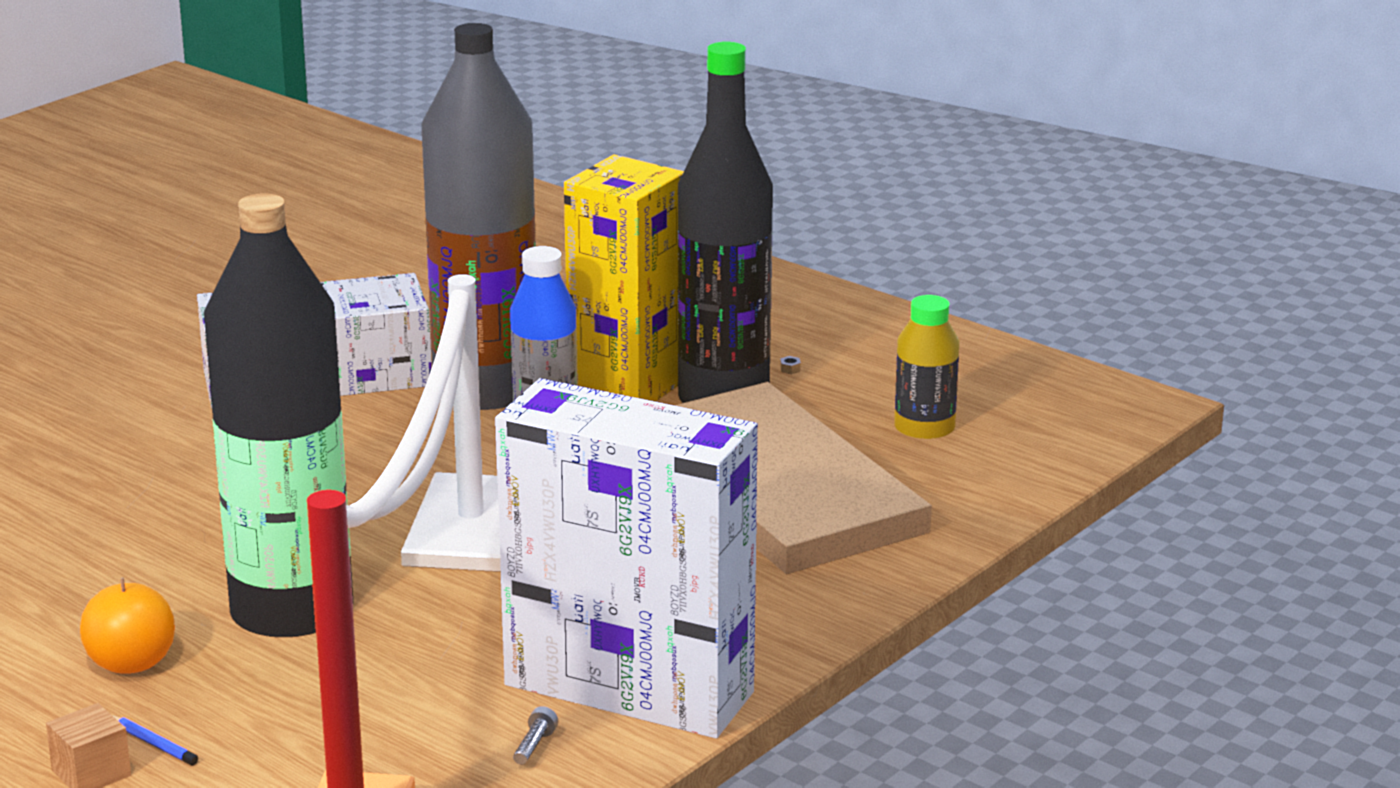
| the bottle at pixel (478, 201) to the block at pixel (88, 748) depth separation | 0.41 metres |
| the pencil at pixel (159, 741) depth from viewpoint | 1.76 metres |
| point (584, 372) camera distance | 2.21 metres |
| closer to camera (the box at pixel (628, 554) vs point (746, 398)) | the box at pixel (628, 554) |
| estimated depth of point (587, 243) | 2.16 metres |
